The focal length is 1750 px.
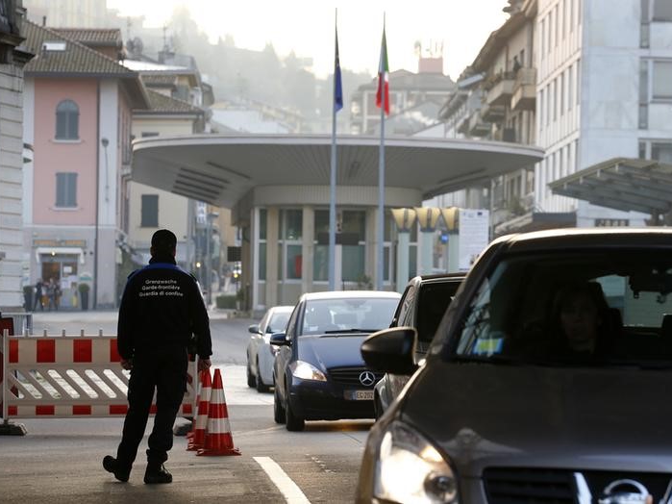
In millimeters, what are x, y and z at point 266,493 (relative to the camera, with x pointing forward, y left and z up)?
(11149, 440, -1538)

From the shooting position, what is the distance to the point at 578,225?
68175 mm

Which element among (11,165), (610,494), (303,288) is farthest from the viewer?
(303,288)

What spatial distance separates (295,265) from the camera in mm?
69815

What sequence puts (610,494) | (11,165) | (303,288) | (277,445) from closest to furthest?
(610,494), (277,445), (11,165), (303,288)

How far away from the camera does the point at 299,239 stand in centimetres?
7006

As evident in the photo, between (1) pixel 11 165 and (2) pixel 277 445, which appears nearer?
(2) pixel 277 445

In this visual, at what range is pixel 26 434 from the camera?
60.0ft

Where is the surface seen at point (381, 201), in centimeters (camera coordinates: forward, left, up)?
(5684, -147, 164)

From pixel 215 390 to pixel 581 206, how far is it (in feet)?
186

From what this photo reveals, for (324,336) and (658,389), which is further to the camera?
(324,336)

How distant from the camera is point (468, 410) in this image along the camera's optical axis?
5835 millimetres

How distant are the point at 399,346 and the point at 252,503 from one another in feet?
13.3

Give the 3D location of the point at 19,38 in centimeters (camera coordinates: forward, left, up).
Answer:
(2748, 496, 334)

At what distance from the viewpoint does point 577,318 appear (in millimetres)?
6827

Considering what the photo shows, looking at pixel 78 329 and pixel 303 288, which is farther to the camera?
pixel 303 288

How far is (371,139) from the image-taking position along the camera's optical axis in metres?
64.5

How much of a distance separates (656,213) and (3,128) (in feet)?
83.0

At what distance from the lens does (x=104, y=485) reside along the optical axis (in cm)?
1196

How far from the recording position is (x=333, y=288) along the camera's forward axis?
58438mm

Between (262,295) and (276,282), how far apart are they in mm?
774

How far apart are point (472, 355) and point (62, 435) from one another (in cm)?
1223

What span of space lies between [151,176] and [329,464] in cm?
5946
